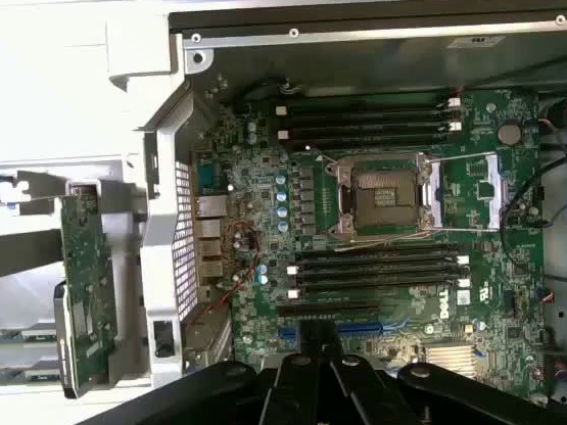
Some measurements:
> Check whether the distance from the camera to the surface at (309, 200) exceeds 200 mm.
Yep
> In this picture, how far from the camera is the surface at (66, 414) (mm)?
378 mm
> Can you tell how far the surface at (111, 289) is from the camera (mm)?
360 mm
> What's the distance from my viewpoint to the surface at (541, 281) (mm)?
365 mm
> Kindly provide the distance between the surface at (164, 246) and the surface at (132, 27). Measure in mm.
114 mm
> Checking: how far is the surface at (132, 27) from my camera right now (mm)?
206 mm
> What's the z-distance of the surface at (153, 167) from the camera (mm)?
224 mm
